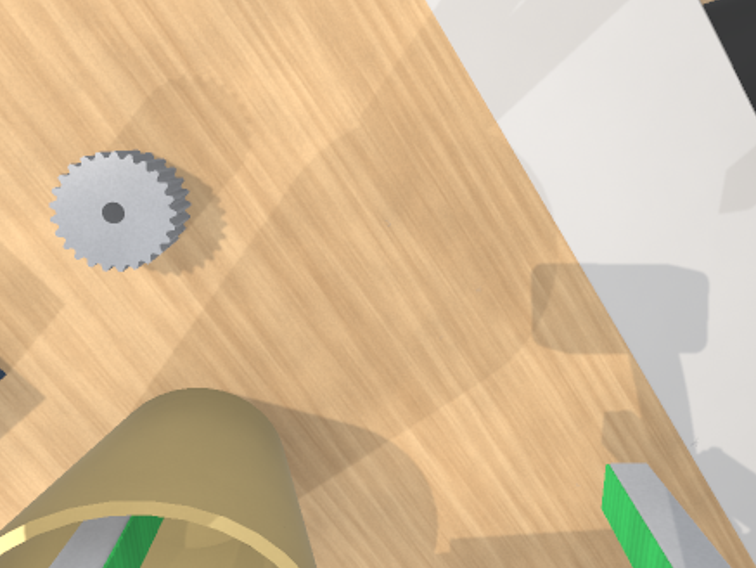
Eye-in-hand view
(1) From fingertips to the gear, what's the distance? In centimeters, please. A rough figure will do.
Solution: It's 10 cm.
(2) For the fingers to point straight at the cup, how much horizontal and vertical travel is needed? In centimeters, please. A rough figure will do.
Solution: You'd go 6 cm left and 6 cm down.
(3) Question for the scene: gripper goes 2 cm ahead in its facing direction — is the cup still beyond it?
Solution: Yes.
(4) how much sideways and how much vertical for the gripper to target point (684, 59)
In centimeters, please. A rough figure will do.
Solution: Jog 10 cm right and 10 cm up.
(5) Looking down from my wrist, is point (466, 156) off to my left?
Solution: No.
